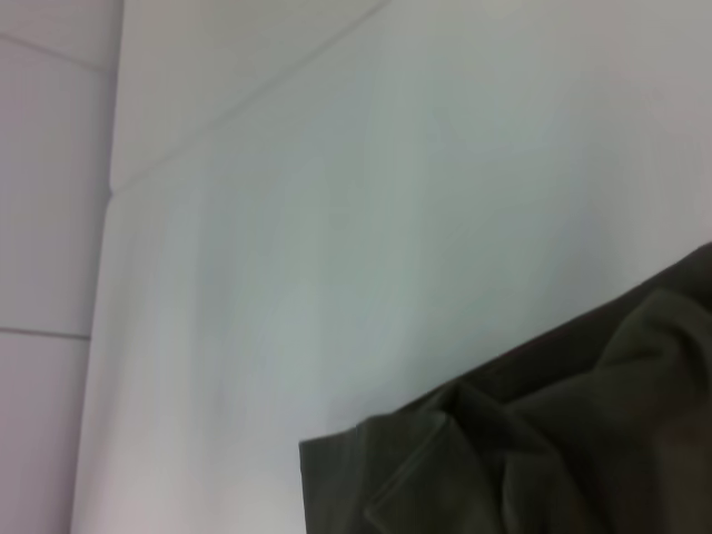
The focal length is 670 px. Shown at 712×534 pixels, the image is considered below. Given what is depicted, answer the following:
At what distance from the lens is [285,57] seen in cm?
60.7

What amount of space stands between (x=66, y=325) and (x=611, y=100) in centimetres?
81.6

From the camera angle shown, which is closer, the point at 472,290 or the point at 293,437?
the point at 472,290

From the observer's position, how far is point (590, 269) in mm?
328

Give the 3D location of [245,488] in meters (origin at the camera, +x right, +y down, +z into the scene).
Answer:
(-0.094, 0.176, 0.544)

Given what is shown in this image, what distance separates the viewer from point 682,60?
1.011ft

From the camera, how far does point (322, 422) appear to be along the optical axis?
0.47m

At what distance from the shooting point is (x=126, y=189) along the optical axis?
0.91m

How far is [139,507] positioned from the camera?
2.333ft

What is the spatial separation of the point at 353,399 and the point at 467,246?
13.3cm

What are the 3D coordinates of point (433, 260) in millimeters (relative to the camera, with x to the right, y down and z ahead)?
(43, -5, 414)

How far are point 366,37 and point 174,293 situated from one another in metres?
0.36

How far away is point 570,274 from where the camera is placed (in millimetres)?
336

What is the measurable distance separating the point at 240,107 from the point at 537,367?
0.44 metres

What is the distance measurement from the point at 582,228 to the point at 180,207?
20.46 inches

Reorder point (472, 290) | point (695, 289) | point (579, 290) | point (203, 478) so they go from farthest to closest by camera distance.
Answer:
point (203, 478)
point (472, 290)
point (579, 290)
point (695, 289)

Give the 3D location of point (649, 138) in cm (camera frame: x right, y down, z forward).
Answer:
(13.3, -6.1, 31.5)

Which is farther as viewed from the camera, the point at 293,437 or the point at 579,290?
the point at 293,437

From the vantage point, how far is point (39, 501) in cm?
88.7

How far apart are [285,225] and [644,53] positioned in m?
0.32

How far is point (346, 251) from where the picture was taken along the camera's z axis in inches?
19.13

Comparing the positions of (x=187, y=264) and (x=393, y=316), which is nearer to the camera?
(x=393, y=316)

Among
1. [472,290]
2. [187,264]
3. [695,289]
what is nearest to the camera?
[695,289]
